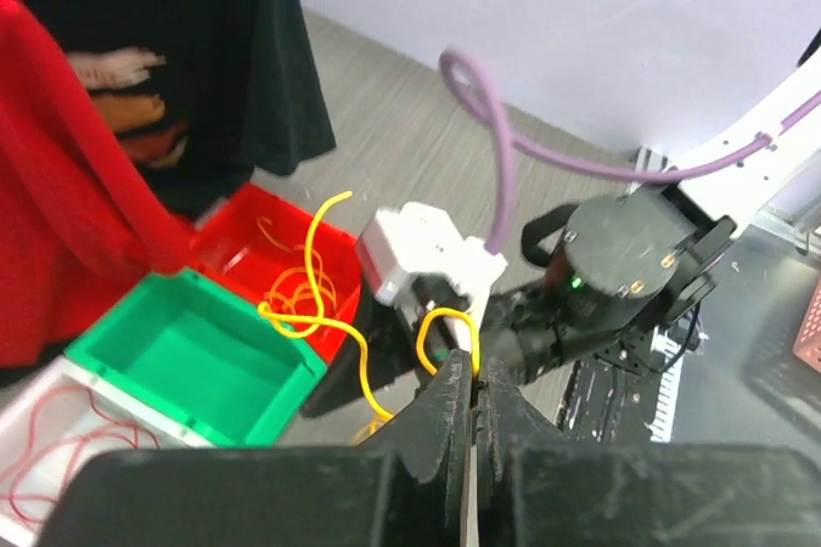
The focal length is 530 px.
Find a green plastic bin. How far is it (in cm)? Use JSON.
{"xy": [184, 347], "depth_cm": 54.0}
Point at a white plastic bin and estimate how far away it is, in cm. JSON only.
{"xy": [11, 479], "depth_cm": 43.3}
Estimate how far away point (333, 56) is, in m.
0.808
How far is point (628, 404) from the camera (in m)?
0.632
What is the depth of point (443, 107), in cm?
81.0
